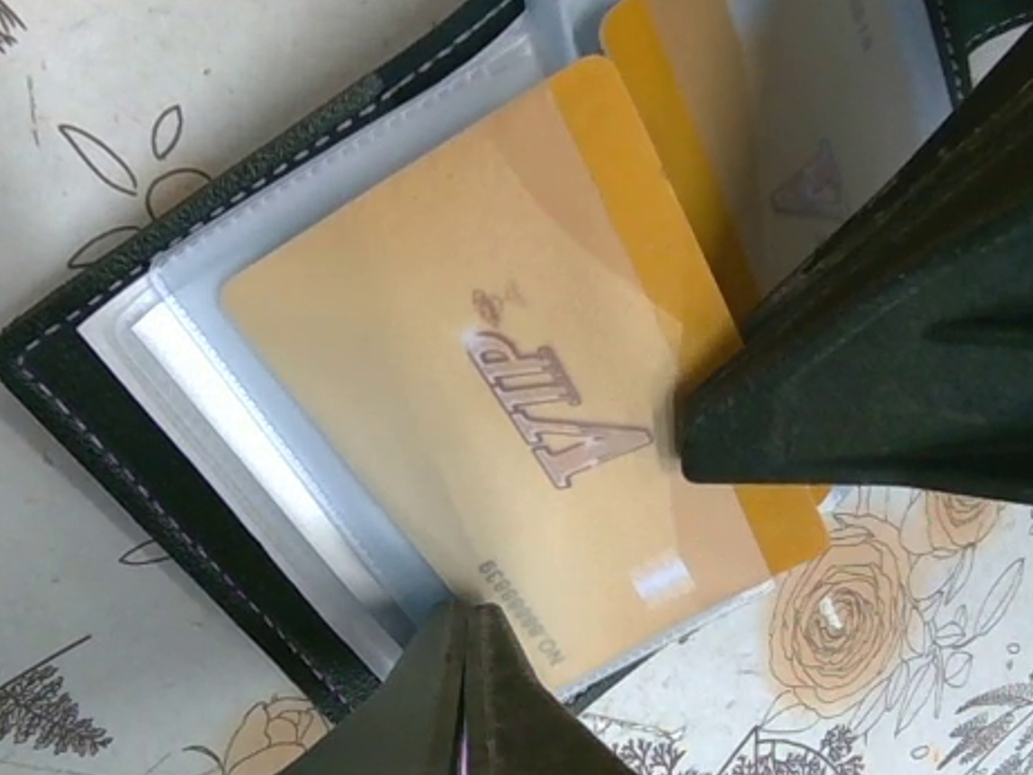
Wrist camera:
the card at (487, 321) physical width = 2.2 inches
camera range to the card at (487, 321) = 4.9 inches
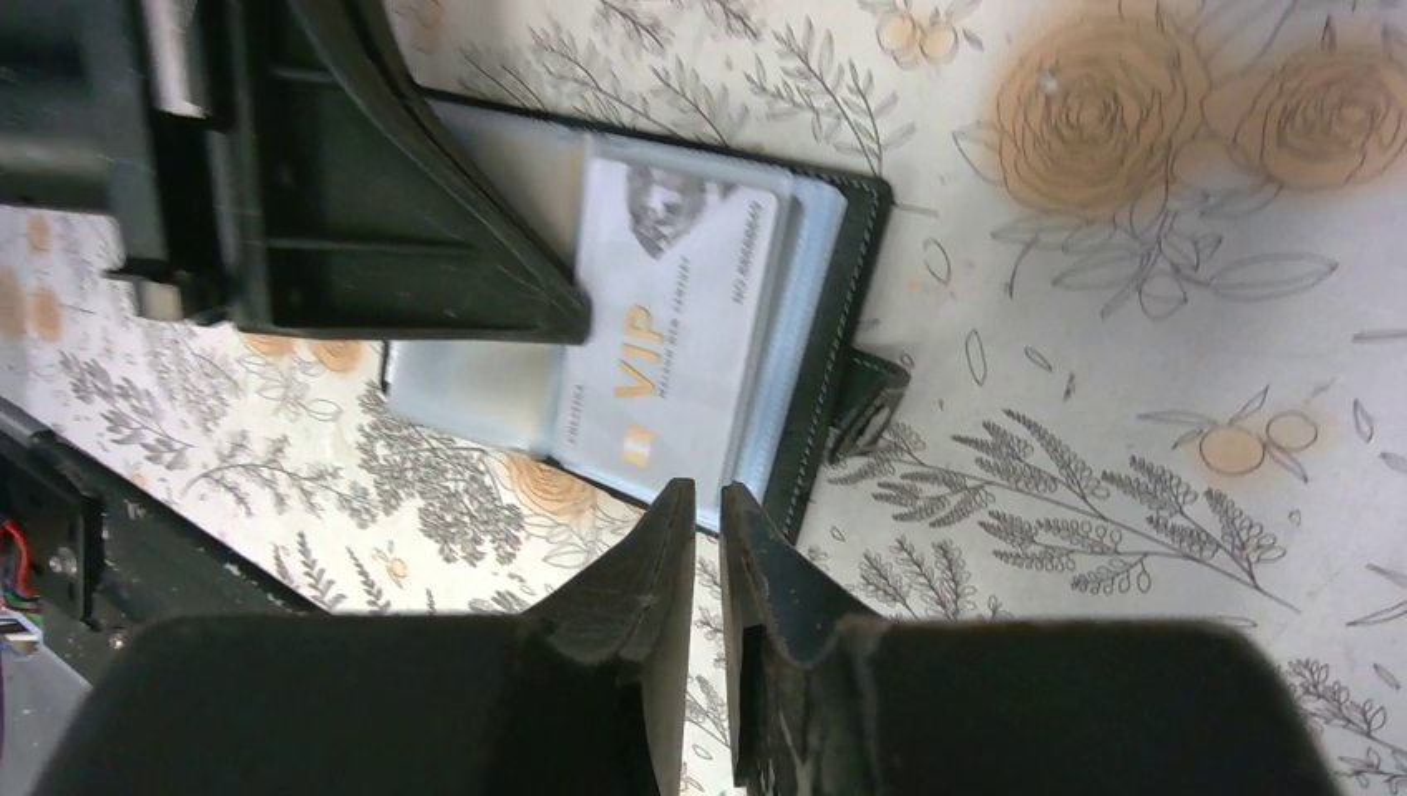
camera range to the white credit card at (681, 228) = 7.4 inches
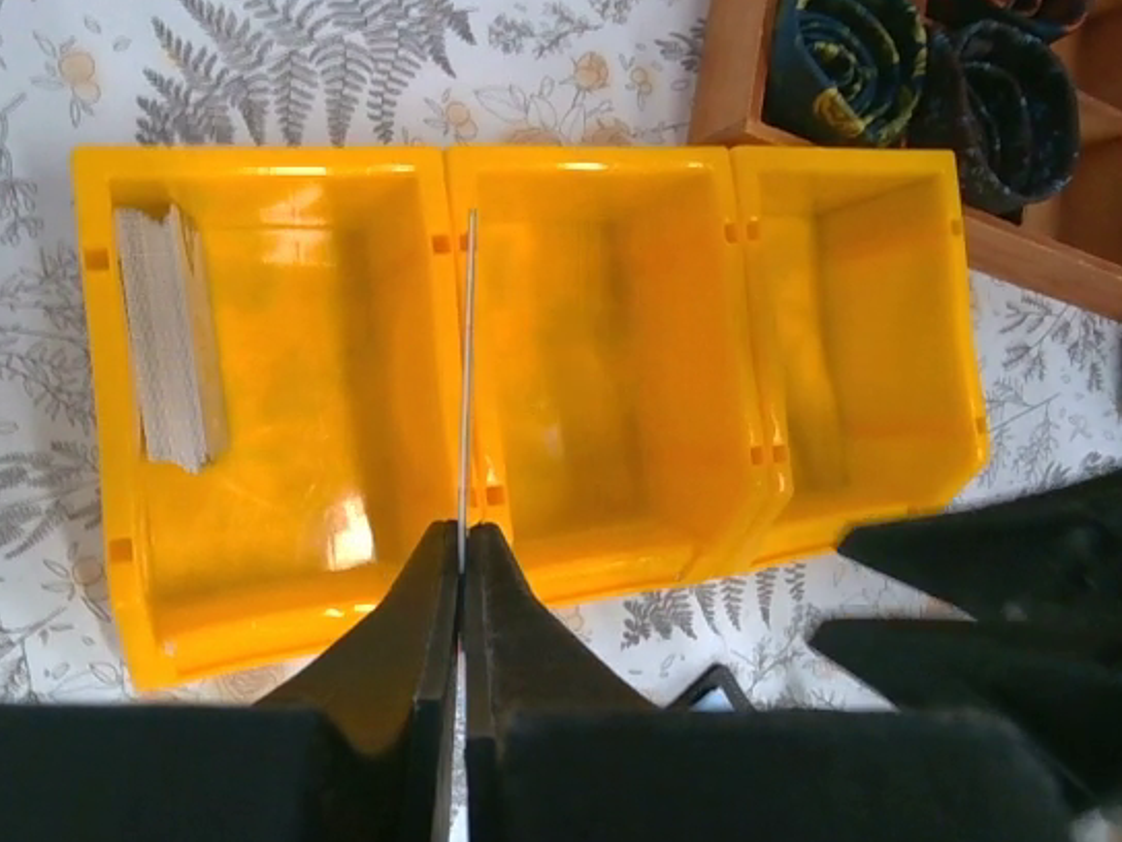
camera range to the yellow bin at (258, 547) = 14.1 inches
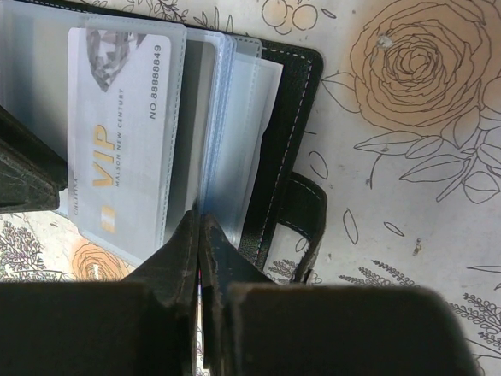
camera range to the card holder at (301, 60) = 4.8 inches
